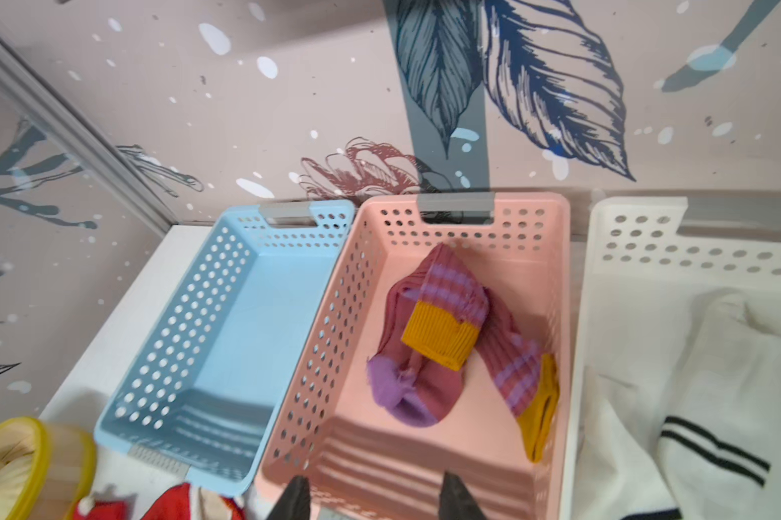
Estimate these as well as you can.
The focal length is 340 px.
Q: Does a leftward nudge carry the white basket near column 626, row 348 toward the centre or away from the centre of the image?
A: toward the centre
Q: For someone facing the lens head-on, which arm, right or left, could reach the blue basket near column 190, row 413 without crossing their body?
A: right
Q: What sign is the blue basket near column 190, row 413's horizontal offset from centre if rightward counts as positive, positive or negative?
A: negative
